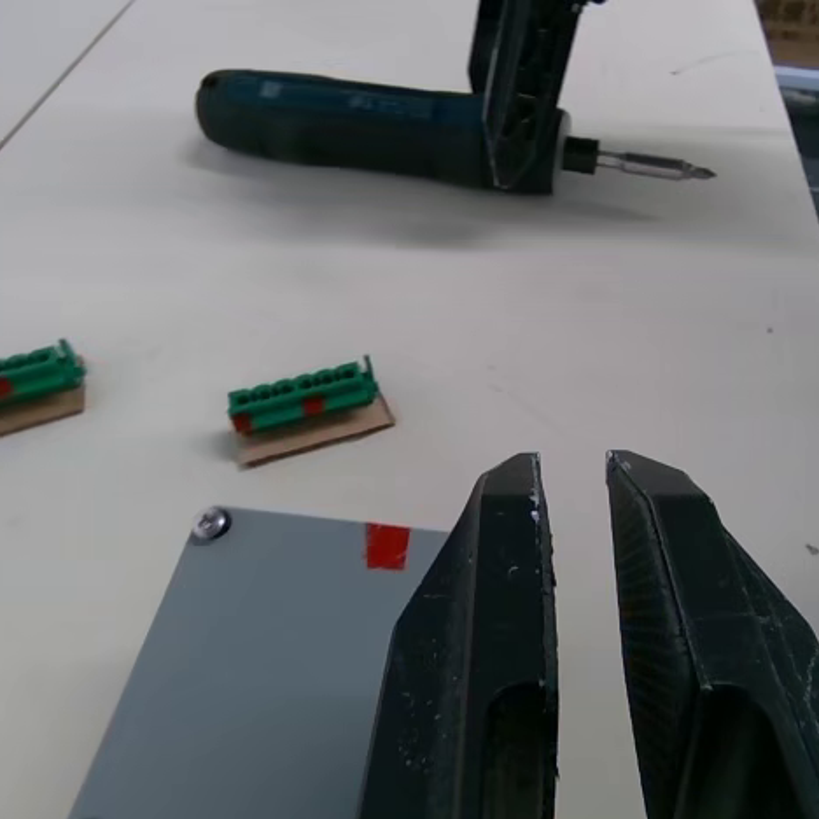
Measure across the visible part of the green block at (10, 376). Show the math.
True size: about 1.5 cm
Edges: (6, 358), (17, 400)
Apparent size = sqrt((17 - 6)^2 + (400 - 358)^2) = 43 px
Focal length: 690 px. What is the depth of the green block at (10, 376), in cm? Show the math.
Depth = focal length * true size / apparent size = 690 * 1.5 / 43 = 24.1 cm
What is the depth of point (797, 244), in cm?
31.1
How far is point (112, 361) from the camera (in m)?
0.256
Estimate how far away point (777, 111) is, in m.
0.383
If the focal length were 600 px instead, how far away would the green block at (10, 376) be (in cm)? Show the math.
Depth = focal length * true size / apparent size = 600 * 1.5 / 43 = 20.9 cm
